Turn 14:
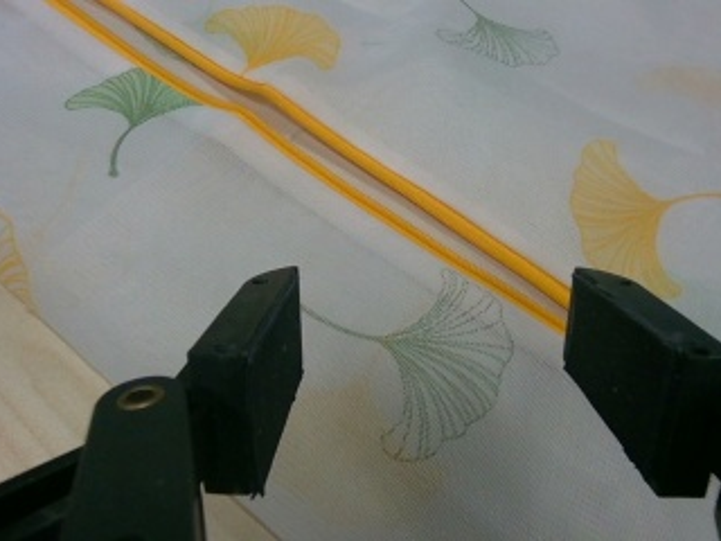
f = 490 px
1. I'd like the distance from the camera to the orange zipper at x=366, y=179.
Approx. 0.161 meters
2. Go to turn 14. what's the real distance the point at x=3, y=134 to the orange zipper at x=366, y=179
Approx. 0.123 meters
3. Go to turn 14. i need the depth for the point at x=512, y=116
Approx. 0.173 meters
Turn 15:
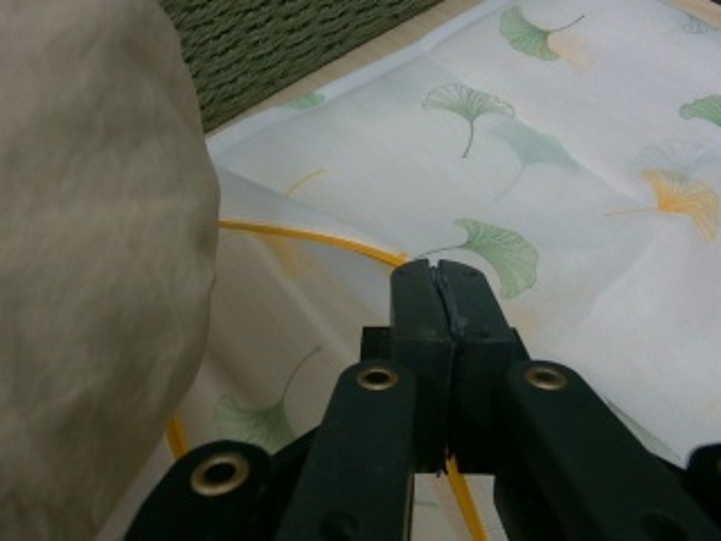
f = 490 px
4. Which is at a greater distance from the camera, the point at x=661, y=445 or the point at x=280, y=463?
The point at x=661, y=445
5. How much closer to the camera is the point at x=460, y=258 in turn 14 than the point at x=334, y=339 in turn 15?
0.081 meters
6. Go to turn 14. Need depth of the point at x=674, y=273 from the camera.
Approx. 0.142 meters
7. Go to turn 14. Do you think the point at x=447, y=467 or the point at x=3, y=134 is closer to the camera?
The point at x=447, y=467
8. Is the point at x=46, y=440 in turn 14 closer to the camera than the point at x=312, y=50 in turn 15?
Yes
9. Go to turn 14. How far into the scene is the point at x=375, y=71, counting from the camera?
Approx. 0.183 meters
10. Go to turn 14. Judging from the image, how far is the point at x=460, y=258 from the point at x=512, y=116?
Approx. 0.063 meters
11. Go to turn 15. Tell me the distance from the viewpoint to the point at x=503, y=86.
Approx. 0.302 meters
